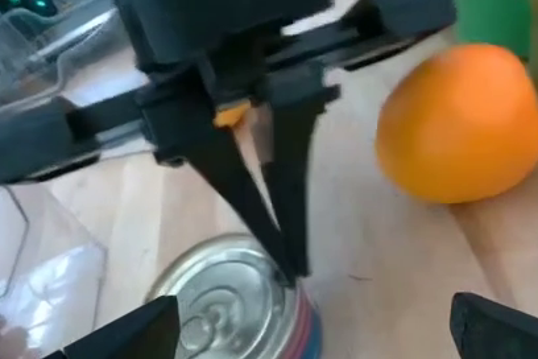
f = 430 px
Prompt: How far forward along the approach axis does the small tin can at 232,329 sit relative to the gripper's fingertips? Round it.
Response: 6 centimetres.

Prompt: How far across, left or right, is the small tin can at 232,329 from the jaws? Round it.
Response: Left by 3 centimetres.

